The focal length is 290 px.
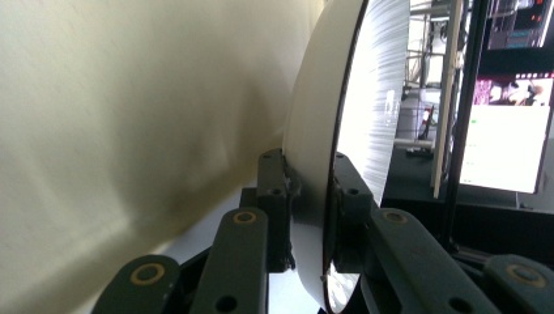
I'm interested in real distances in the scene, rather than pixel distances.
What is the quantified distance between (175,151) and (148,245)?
39 millimetres

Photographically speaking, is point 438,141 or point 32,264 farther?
point 438,141

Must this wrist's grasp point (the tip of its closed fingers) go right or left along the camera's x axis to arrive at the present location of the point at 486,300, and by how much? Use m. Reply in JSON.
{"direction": "right", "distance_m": 0.025}

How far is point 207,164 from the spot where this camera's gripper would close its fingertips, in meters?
0.05

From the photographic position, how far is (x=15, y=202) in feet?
0.25

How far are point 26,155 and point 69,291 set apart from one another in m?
0.04

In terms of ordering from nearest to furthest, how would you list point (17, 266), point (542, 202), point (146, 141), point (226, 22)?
point (17, 266) < point (146, 141) < point (226, 22) < point (542, 202)

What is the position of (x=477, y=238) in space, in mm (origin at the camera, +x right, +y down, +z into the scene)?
(952, 389, 1334)

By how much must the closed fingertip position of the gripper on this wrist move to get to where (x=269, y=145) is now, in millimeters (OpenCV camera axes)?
(-13, -13, 68)

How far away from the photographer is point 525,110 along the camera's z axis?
145.1cm

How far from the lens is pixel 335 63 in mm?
80

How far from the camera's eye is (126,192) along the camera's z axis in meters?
0.10

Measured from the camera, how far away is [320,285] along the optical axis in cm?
9.0

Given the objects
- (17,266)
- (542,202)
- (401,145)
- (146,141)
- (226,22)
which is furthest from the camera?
(401,145)

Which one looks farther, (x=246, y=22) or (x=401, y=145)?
(x=401, y=145)

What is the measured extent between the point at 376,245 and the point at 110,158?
88mm

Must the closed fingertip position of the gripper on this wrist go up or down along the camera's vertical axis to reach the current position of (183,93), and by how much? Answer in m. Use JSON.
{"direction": "up", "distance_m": 0.033}

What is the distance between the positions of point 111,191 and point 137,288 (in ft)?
0.19

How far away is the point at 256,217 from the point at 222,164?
0.08m

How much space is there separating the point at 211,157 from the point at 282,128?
0.07 meters

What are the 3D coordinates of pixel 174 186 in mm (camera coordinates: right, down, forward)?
(-43, 13, 120)

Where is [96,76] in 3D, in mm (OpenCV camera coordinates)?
(-57, -25, 89)

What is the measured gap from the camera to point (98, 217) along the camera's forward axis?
95 millimetres

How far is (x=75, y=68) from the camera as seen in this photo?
8.4 centimetres

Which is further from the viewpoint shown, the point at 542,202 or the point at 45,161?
the point at 542,202

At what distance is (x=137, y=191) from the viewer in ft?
0.35

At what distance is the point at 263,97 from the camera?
168 mm
